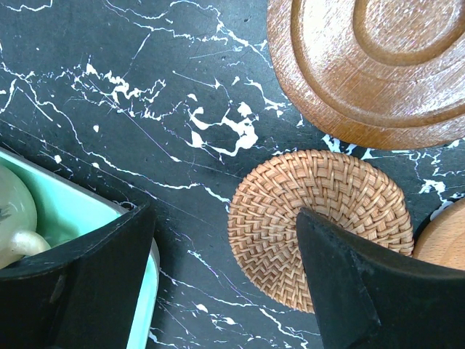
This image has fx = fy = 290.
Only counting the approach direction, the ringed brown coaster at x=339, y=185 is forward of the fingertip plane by 0.6 centimeters.
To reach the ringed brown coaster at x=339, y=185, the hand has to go right.
